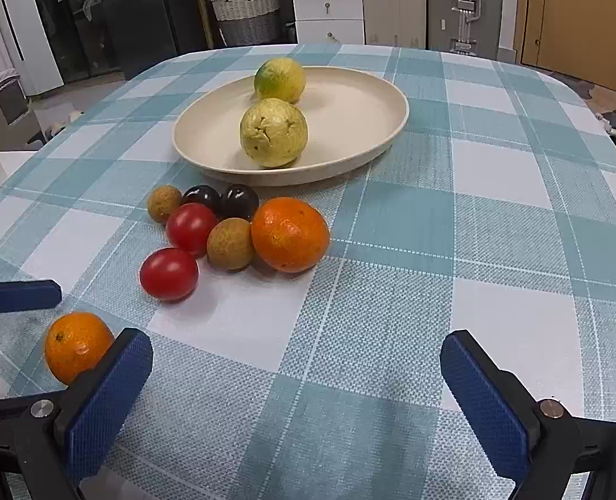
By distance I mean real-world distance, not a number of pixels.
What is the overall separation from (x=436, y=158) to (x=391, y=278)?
129mm

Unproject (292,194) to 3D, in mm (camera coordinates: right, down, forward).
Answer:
(-10, -38, 243)

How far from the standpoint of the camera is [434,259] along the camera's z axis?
7.58 inches

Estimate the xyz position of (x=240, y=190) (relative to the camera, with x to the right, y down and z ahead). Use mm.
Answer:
(-42, -38, 216)

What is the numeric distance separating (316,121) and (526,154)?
0.194 m

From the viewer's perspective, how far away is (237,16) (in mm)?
1540

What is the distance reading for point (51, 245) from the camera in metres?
0.232

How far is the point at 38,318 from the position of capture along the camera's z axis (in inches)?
7.21

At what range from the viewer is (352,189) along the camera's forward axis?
0.241 metres

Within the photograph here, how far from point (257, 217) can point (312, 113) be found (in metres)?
0.182

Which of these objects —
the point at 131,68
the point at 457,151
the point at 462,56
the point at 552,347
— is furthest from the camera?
the point at 131,68

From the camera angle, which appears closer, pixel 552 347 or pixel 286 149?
pixel 552 347

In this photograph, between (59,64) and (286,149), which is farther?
(59,64)

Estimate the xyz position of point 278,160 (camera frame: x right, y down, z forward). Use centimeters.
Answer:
(-2.0, -6.2, 23.4)

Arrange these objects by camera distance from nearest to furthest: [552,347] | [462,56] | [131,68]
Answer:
1. [552,347]
2. [462,56]
3. [131,68]

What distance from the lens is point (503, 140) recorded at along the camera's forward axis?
271 millimetres

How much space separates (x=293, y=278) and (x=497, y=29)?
5.617 feet

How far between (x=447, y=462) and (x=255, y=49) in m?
0.613

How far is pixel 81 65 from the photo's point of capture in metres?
2.052

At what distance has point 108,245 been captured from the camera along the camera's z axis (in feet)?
0.734

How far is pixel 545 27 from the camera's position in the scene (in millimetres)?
1451

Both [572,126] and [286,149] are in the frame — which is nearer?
[286,149]

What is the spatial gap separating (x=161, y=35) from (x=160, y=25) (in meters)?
0.068
